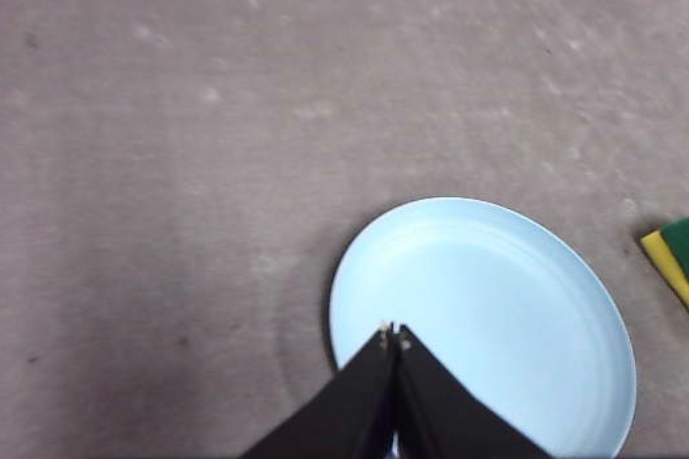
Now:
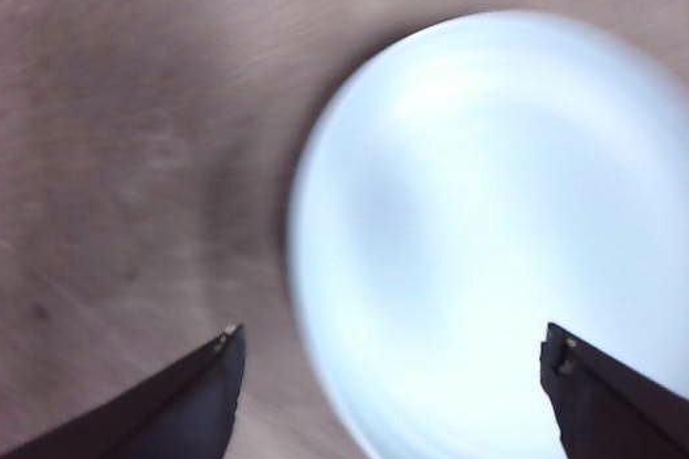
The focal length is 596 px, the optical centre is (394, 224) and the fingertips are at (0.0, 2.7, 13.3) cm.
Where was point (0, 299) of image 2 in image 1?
[161, 333]
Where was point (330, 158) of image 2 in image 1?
[354, 267]
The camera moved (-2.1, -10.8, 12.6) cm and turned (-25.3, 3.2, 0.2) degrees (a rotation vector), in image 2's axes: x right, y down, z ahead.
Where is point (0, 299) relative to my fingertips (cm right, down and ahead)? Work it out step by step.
In image 1: (161, 333)
Lens distortion: small
With the camera's turn undone = (161, 333) rotated by (25.3, -3.2, -0.2) degrees = (117, 65)
Disparity in y = 65 − 299 = -234 px
Pixels from centre = 65 − 224 = -159 px
Depth = (focal length × move down − pixels from centre × move ahead) / disparity = (596 × (-10.8) − (-159) × 12.6) / (-234) = (-6436.8 − (-2003.4)) / (-234) = -4433.4 / (-234) = 18.9 cm
Right of the camera = (x − centre x) × depth / focal length = (0 − 394) × 18.9 / 596 = -12.5 cm
Down from the camera = (y − centre y) × depth / focal length = (299 − 224) × 18.9 / 596 = 2.4 cm
From the fingertips = (right, down, depth) − fingertips = (-12.5, 2.4, 18.9) − (0.0, 2.7, 13.3) = (-12.5, -0.3, 5.6) cm
If I closed now, would that point be between the fingertips? no
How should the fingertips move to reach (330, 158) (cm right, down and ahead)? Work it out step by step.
In image 1: (354, 267)
Lens distortion: small
With the camera's turn undone = (354, 267) rotated by (25.3, -3.2, -0.2) degrees = (316, -7)
Disparity in y = -7 − 158 = -165 px
Pixels from centre = -7 − 224 = -231 px
Depth = (focal length × move down − pixels from centre × move ahead) / disparity = (596 × (-10.8) − (-231) × 12.6) / (-165) = (-6436.8 − (-2910.6)) / (-165) = -3526.2 / (-165) = 21.4 cm
Right of the camera = (x − centre x) × depth / focal length = (330 − 394) × 21.4 / 596 = -2.3 cm
Down from the camera = (y − centre y) × depth / focal length = (158 − 224) × 21.4 / 596 = -2.4 cm
From the fingertips = (right, down, depth) − fingertips = (-2.3, -2.4, 21.4) − (0.0, 2.7, 13.3) = (-2.3, -5.1, 8.1) cm
If I closed now, would that point be between the fingertips? no
